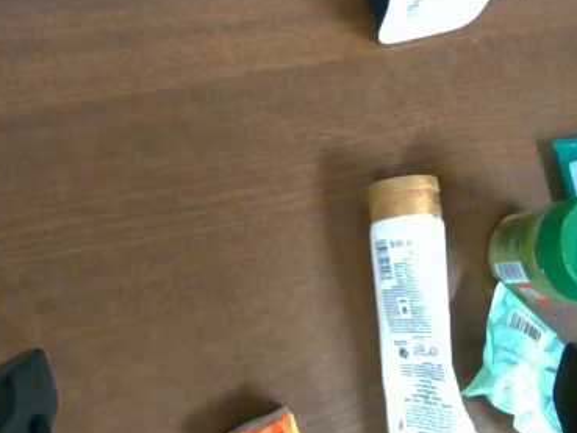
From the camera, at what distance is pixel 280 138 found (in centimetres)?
36.8

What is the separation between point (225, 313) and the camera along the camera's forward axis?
1.127 ft

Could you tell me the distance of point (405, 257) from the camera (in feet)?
1.06

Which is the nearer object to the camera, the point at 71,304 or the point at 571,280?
the point at 571,280

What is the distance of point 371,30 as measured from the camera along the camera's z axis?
15.48 inches

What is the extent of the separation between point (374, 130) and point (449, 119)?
0.208 feet

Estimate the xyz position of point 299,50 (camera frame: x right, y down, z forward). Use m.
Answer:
(0.009, -0.126, 0.381)

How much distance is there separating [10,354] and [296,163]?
0.724ft

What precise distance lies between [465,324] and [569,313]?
8.7 cm

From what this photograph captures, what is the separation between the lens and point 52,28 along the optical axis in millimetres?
356

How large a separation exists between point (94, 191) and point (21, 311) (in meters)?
0.09

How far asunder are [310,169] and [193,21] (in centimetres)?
14.0

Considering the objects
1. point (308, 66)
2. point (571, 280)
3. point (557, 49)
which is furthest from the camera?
point (557, 49)

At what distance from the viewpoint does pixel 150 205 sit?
1.139 ft

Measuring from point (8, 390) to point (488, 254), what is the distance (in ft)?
1.16

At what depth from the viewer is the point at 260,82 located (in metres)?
0.37

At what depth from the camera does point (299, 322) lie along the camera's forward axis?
1.147 ft

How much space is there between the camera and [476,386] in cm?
33.4

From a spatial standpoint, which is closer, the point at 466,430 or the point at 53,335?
the point at 466,430

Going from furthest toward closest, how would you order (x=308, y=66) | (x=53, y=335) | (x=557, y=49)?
1. (x=557, y=49)
2. (x=308, y=66)
3. (x=53, y=335)

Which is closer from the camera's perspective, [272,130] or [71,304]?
[71,304]

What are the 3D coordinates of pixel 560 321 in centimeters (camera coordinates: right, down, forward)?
(20.6, 7.9, 37.8)

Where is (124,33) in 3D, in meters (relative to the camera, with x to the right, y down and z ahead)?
(-0.117, -0.132, 0.363)
